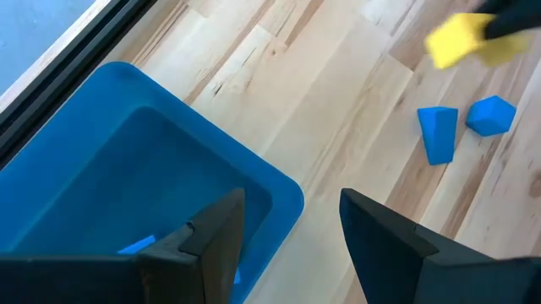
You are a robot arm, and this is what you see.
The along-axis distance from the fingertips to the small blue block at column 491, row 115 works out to 0.19 m.
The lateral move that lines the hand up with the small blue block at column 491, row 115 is 0.23 m right.
